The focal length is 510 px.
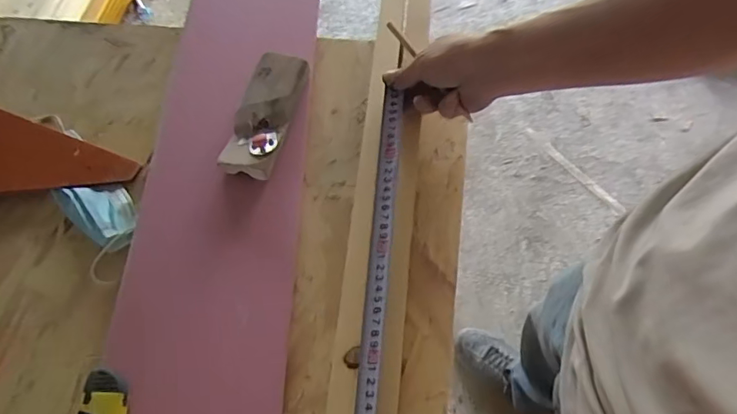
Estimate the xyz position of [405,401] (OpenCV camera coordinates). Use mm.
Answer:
(31, 166, 435)

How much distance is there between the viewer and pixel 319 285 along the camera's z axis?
0.49m

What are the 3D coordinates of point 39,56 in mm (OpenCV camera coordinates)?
(-424, -194, 656)

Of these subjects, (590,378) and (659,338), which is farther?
(590,378)

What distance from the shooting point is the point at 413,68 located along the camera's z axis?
50.6cm

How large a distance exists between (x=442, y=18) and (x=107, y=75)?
4.430 ft

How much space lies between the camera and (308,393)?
44.9cm

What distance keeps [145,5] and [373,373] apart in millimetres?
2022

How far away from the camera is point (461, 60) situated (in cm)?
46.5

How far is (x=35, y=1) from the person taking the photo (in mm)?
1700

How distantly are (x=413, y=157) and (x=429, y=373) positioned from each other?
0.716 ft

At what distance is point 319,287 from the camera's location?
49.2 centimetres

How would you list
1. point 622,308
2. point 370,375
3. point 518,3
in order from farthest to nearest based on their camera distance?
point 518,3 > point 370,375 > point 622,308

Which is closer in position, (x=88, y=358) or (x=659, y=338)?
(x=659, y=338)

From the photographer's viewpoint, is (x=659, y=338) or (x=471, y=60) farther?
(x=471, y=60)

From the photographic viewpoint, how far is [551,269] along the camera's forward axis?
132.6 cm

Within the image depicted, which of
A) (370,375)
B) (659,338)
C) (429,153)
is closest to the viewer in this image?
(659,338)

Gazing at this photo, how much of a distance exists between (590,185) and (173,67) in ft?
3.86

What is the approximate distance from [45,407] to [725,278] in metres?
0.54

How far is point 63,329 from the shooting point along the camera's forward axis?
0.50 meters

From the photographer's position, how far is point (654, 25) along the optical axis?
357 millimetres

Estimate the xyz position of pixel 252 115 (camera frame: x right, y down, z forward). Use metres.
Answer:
(-0.126, -0.099, 0.553)

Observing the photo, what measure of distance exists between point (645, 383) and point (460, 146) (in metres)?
0.35
